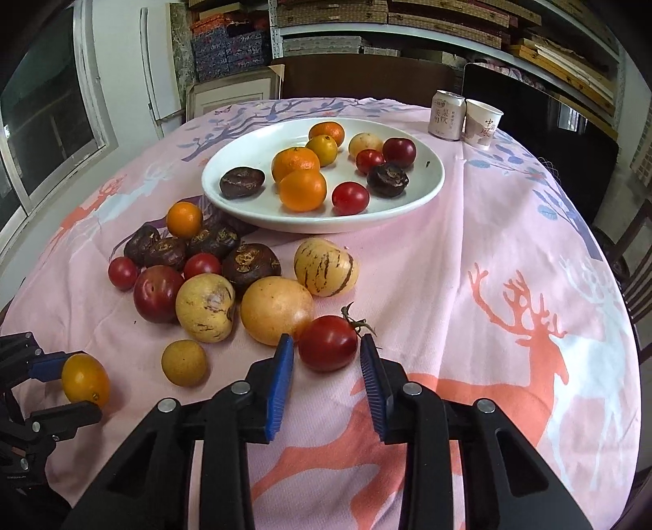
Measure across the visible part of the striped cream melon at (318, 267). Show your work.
True size ≈ 4.1 cm
Endpoints: (294, 255), (354, 285)
Apparent size = √((354 − 294)² + (285 − 255)²) = 67 px
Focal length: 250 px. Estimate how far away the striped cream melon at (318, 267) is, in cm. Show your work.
Distance = focal length × true size ÷ apparent size = 250 × 4.1 ÷ 67 = 15.3 cm
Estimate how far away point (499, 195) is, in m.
0.240
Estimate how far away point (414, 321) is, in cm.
14.8
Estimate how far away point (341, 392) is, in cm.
12.3
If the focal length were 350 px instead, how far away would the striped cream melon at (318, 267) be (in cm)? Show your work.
Distance = focal length × true size ÷ apparent size = 350 × 4.1 ÷ 67 = 21.4 cm
